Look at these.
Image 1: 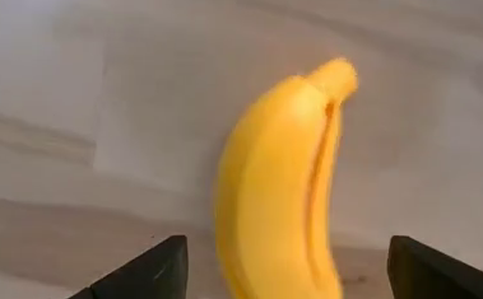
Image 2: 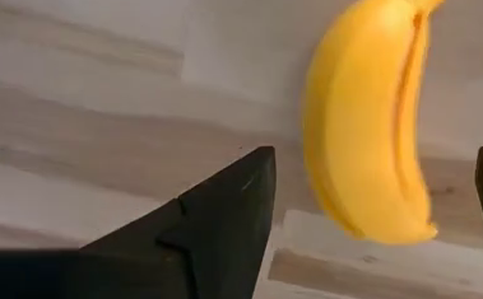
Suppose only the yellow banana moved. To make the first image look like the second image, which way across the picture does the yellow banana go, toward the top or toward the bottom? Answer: toward the top
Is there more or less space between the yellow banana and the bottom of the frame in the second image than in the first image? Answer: more
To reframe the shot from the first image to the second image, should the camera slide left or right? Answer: left
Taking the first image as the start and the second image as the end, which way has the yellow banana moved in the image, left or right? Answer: right
